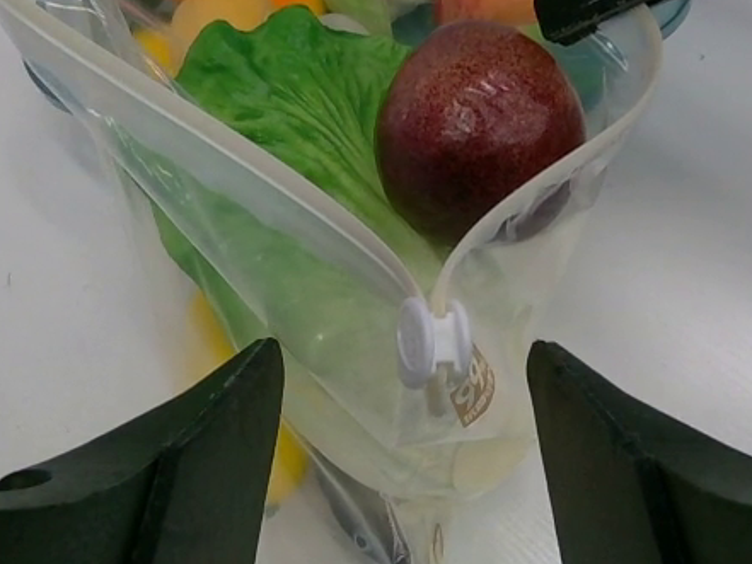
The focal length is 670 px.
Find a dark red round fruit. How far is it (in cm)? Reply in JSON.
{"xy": [478, 116], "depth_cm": 17.1}
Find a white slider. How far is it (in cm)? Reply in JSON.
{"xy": [435, 341], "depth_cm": 11.8}
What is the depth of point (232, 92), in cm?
21.1
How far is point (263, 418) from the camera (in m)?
0.130
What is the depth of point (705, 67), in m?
0.409
